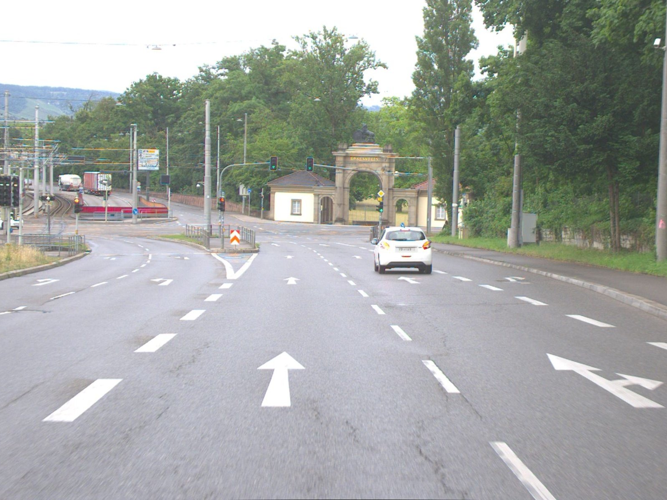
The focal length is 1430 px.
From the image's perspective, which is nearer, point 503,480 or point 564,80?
point 503,480

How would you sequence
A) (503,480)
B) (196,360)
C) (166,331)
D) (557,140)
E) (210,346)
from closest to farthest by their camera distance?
(503,480) → (196,360) → (210,346) → (166,331) → (557,140)

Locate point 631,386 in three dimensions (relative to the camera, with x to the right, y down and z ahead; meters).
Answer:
(2.97, 1.35, 14.20)

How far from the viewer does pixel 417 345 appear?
18.9 metres

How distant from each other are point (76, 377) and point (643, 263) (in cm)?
3010

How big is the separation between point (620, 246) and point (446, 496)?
49.0 metres

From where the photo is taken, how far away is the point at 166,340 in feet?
63.7

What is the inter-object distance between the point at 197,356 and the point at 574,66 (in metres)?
35.5

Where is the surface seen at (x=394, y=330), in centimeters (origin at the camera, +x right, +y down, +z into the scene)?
(93, 121, 2157)

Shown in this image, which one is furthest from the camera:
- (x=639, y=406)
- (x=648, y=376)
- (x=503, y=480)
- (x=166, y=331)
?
(x=166, y=331)

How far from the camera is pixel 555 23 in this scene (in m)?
62.5

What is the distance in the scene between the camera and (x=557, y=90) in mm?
50269

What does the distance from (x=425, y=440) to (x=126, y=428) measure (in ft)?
7.63

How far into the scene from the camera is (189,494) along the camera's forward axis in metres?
8.29

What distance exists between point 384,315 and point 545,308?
4032 millimetres

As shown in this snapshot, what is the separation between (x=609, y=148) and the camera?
5049 cm

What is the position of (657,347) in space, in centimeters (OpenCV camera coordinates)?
(433, 130, 1909)

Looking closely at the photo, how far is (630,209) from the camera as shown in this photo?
5090cm

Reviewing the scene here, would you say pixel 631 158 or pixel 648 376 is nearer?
pixel 648 376

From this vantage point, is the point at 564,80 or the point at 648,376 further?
the point at 564,80

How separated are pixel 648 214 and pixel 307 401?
4371cm

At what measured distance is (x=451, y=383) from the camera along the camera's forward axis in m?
14.4

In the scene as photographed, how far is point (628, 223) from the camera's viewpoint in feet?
168
